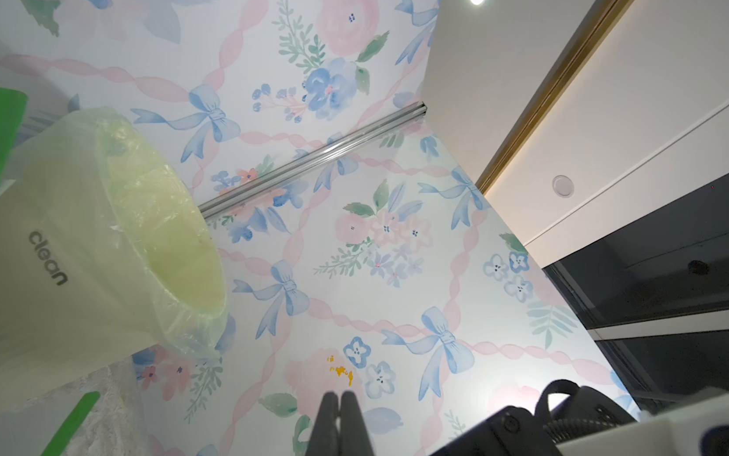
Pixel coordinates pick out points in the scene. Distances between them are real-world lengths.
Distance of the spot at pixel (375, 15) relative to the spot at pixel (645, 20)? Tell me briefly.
~51.3 in

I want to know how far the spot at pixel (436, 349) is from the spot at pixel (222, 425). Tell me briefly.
Roughly 19.9 in.

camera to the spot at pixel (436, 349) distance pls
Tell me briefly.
About 27.0 in from the camera.

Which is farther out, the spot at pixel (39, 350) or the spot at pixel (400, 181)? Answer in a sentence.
The more distant is the spot at pixel (400, 181).

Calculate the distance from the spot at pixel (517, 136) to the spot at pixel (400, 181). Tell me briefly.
Close to 59.7 in.

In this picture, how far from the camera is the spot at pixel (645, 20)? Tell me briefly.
Maybe 50.3 in.

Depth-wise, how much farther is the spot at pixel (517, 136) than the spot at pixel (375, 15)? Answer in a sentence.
That's about 54.3 in.

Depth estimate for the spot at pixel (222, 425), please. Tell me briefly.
24.4 in or so.

